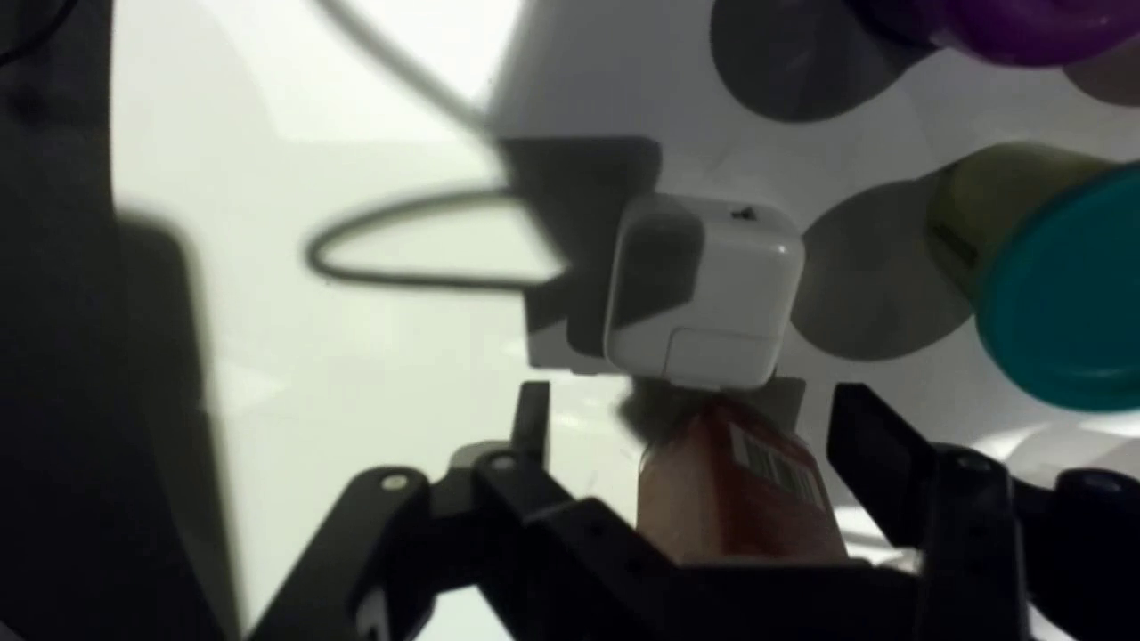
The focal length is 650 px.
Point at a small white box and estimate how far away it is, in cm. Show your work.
Position in the image: (704, 284)
Endpoints: (610, 281), (793, 305)
Apparent size = √((793 − 610)² + (305 − 281)²) = 185 px
Actual size ≈ 4.5 cm
Depth = focal length × actual size / apparent size = 650 × 4.5 / 185 = 15.8 cm
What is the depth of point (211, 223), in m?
0.20
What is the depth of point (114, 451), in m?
0.25
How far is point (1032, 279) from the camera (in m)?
0.12
